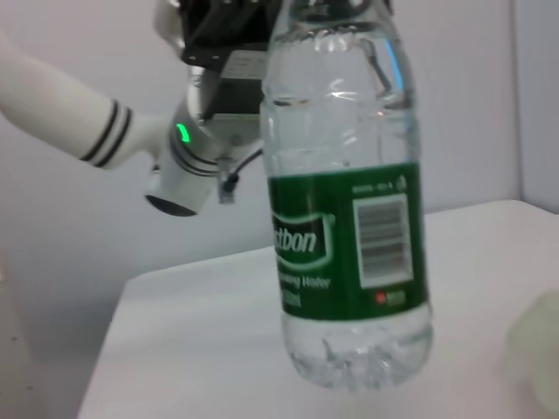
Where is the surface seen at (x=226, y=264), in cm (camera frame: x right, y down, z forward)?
(-8.2, 7.6, 74.1)

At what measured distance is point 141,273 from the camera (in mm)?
780

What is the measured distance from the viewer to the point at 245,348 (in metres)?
0.513

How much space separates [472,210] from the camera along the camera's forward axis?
2.638ft

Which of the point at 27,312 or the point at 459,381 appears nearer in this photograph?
the point at 459,381

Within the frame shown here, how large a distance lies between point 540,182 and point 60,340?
741 mm

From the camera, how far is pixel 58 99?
0.392 m

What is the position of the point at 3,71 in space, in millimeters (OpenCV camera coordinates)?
(-197, -98, 374)

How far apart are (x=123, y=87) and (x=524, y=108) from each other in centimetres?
57.2

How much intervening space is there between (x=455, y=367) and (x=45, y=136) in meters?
0.371

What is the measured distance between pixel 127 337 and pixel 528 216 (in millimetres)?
550

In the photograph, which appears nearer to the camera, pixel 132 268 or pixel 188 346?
pixel 188 346

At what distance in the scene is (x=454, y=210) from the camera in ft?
2.680

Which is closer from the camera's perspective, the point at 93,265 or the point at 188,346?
the point at 188,346

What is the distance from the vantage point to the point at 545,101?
730mm

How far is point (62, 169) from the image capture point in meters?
0.727

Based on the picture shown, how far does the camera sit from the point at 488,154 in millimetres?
815

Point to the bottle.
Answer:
[349, 219]
